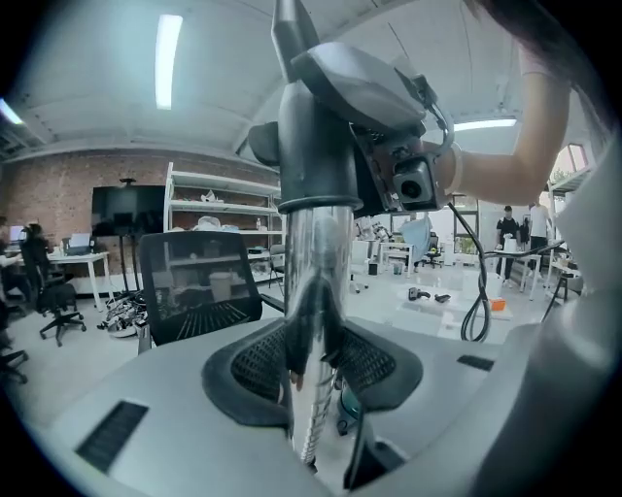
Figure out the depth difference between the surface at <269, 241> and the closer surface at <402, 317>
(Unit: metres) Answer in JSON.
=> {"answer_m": 2.21}
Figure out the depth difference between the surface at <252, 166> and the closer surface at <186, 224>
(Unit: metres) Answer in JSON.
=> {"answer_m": 0.87}
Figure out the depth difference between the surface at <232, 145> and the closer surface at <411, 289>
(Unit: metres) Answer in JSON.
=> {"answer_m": 1.45}
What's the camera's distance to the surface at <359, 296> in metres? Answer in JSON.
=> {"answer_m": 2.44}
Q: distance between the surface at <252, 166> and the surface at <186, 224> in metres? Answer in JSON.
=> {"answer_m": 2.01}
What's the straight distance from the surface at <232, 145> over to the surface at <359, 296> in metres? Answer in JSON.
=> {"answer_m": 4.17}
